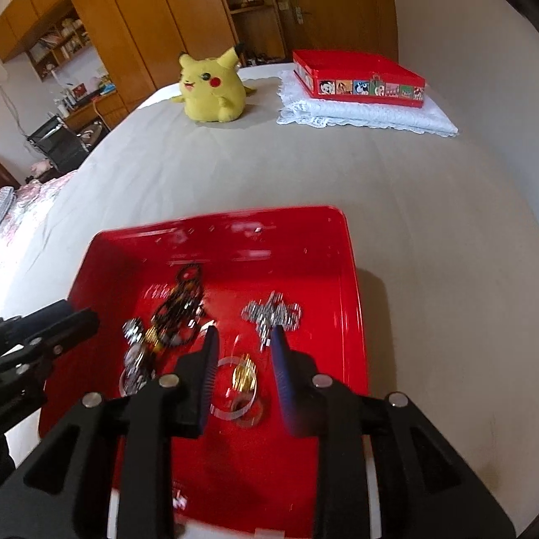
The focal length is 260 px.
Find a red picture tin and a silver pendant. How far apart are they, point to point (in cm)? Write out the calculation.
Red picture tin: pixel (360, 79), depth ≈ 32.4 cm
Silver pendant: pixel (273, 313), depth ≈ 21.5 cm
Gap across the image ≈ 42.4 cm
Depth gap = 32.4 - 21.5 = 10.9 cm
Total distance = sqrt(gap across the image^2 + depth gap^2) = sqrt(42.4^2 + 10.9^2) = 43.8 cm
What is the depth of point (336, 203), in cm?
27.1
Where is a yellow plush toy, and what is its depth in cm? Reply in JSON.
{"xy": [212, 93], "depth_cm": 37.2}
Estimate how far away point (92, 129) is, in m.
1.758
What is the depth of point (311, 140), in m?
0.349
